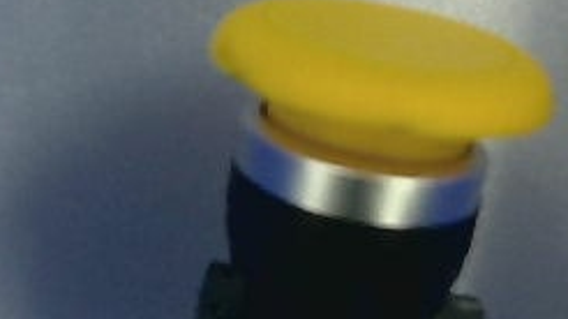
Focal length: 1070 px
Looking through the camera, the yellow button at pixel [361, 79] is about 13.3 centimetres away.
